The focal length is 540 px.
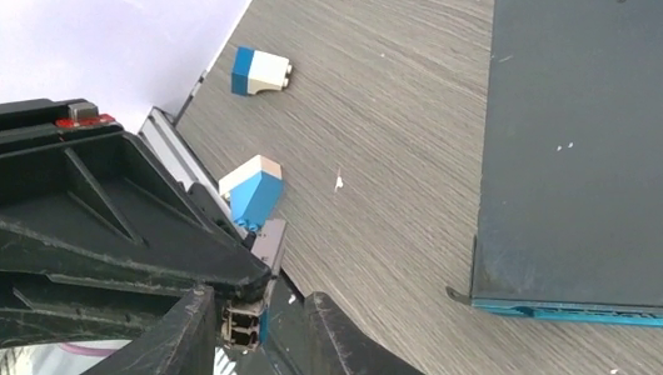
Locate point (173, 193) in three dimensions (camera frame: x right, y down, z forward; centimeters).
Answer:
(-5.2, 0.2, 17.2)

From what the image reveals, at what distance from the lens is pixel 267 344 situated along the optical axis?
498 millimetres

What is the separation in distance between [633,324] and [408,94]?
255 millimetres

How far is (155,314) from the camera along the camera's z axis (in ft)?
0.488

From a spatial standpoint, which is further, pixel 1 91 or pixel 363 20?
pixel 1 91

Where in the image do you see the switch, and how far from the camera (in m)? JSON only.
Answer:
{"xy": [646, 103], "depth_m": 0.321}

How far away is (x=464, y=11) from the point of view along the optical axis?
481 millimetres

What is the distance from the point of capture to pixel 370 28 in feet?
1.805

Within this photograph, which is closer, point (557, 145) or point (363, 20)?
point (557, 145)

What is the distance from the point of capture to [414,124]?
1.562 feet

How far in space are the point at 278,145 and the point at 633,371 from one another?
1.253 ft

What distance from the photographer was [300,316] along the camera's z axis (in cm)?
48.4

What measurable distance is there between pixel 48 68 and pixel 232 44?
24.3cm

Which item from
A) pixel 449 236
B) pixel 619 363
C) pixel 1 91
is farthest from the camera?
pixel 1 91

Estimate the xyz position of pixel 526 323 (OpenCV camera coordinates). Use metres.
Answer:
(0.126, 0.089, 0.362)

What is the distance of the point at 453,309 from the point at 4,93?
61.7cm

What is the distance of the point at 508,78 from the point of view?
1.252ft

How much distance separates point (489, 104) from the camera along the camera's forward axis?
384 millimetres
